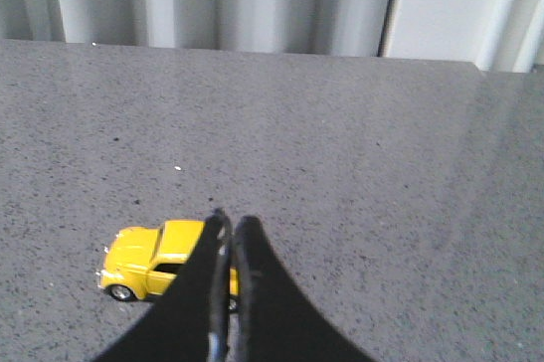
gripper centering move for the yellow beetle:
54 millimeters left; 124 millimeters down
the yellow beetle approach depth from the jaw tips:
164 millimeters
